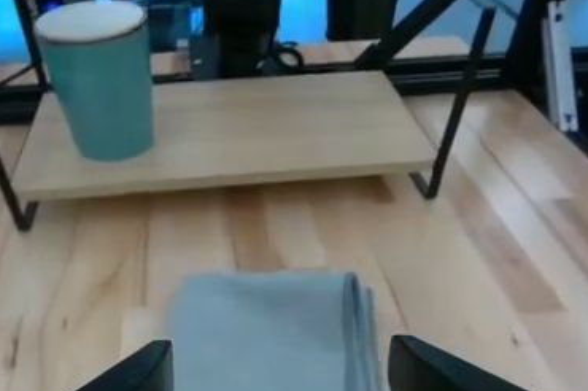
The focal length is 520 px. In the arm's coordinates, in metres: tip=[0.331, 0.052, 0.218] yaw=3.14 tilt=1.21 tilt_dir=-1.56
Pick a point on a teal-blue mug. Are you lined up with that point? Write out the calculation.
Teal-blue mug: at (92, 32)
Where the gripper would land, going straight down: below the image
Error right in the image ≈ -0.122 m
Error up in the image ≈ 0.365 m
Image right, in the arm's axes = (cos(yaw), sin(yaw)) = (cos(3.14), sin(3.14)) = (-1.000, 0.002)
Image up, in the arm's axes = (-sin(yaw), cos(yaw)) = (-0.002, -1.000)
Move = error right * image right + error up * image up = -0.122 * (-1.000, 0.002) + 0.365 * (-0.002, -1.000) = (0.121, -0.365) m
New position = tip + move = (0.331, 0.052) + (0.121, -0.365) = (0.452, -0.313) m
Distance to move = sqrt(0.121^2 + (-0.365)^2) = 0.385 m
Lined up (within 0.02 m)? 0.385 >= 0.02, so no
